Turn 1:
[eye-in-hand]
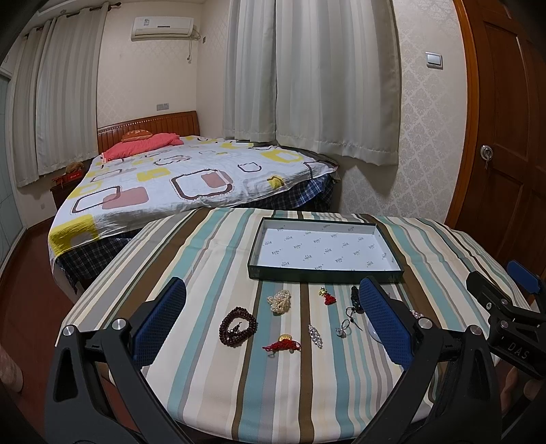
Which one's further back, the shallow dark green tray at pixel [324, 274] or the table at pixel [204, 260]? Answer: The table.
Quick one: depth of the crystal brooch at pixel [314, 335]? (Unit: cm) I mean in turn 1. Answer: 29.3 centimetres.
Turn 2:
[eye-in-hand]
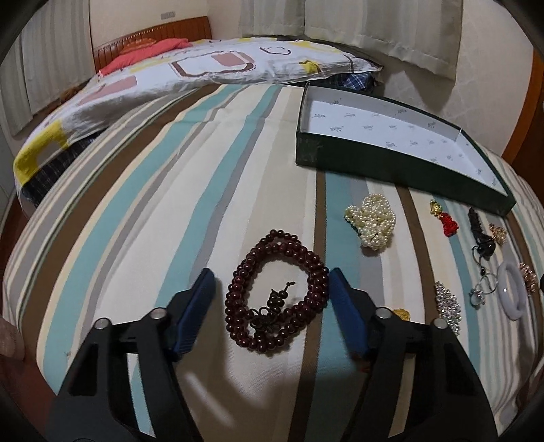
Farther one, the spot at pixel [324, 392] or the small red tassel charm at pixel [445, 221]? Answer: The small red tassel charm at pixel [445, 221].
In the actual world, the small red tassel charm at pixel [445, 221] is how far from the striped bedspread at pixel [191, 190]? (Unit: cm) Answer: 23.5 centimetres.
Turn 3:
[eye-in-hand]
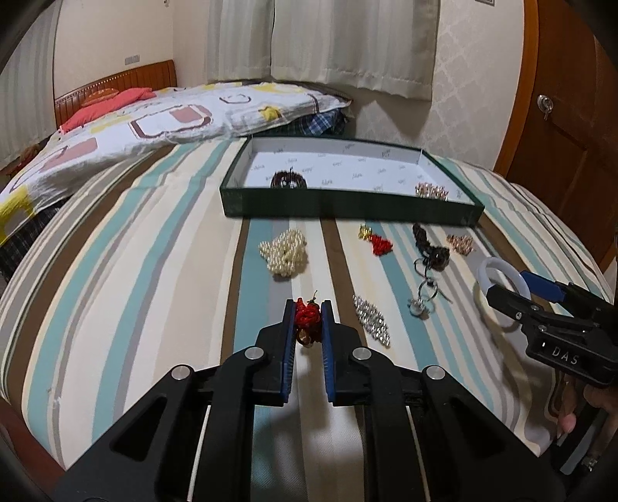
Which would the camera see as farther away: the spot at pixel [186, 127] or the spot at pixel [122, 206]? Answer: The spot at pixel [186, 127].
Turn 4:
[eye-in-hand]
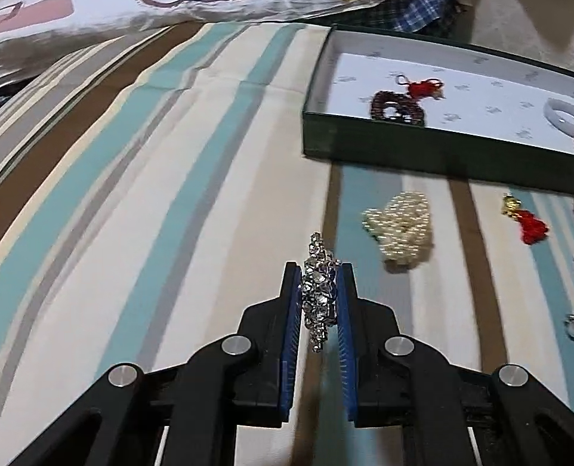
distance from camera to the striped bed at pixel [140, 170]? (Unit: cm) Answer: 24.1 centimetres.
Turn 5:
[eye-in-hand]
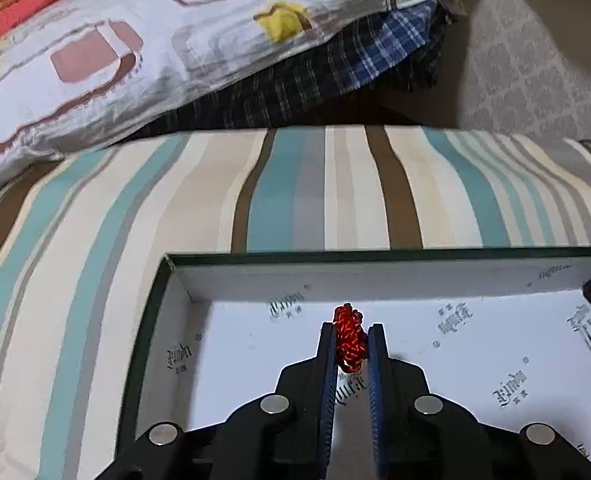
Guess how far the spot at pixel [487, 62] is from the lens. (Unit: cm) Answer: 67.4 centimetres.
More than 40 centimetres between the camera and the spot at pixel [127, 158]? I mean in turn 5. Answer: No.
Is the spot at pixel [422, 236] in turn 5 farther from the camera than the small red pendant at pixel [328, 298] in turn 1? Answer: No.
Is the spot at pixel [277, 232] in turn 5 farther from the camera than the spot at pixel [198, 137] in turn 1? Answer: No.
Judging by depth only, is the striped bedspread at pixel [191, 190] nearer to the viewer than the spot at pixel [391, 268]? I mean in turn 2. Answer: No.
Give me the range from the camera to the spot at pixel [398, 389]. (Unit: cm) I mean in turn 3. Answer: 5.9 centimetres.
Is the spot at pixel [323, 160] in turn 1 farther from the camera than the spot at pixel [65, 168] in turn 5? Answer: Yes.
